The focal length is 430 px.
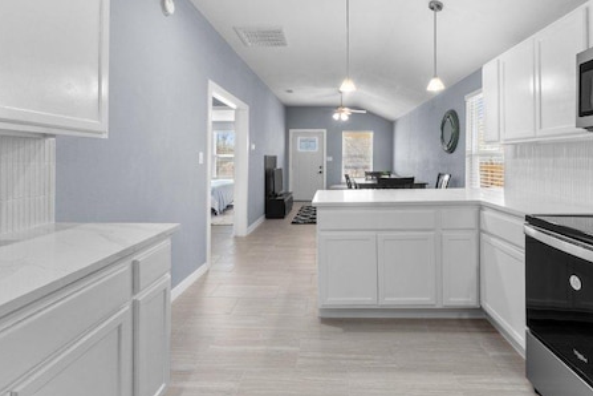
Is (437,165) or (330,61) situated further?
(437,165)

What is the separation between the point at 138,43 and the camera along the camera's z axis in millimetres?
2915

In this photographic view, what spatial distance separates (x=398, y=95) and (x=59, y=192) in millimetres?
6751

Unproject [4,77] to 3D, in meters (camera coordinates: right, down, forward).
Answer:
(-0.87, -0.36, 1.31)

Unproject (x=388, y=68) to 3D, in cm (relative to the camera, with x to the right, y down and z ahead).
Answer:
(137, -194, 615)

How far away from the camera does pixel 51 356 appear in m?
1.17

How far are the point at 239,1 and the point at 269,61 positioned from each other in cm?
235

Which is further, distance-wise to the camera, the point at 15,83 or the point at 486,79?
the point at 486,79

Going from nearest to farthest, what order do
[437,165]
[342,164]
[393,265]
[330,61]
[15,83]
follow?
1. [15,83]
2. [393,265]
3. [330,61]
4. [437,165]
5. [342,164]

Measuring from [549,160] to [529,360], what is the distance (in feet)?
5.07

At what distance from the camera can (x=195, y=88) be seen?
13.5 feet

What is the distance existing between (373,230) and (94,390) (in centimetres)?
202

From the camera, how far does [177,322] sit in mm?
3137

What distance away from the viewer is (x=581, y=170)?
8.65 ft

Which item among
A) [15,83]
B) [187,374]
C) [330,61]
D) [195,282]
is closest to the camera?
[15,83]

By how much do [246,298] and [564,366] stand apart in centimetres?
238

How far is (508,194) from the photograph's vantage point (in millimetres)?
3324

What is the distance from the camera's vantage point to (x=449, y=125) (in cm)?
626

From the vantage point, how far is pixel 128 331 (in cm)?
159

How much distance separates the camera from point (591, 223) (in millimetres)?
1803

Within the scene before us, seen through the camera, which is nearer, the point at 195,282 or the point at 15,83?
the point at 15,83

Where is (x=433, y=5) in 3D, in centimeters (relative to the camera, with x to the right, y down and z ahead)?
(122, -171, 360)

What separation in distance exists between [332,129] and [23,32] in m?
10.2
